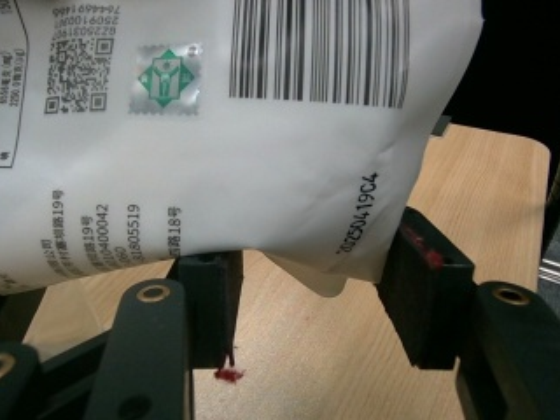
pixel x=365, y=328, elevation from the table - 0.0 inches.
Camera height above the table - 6.2 inches.
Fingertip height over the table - 3.3 inches.
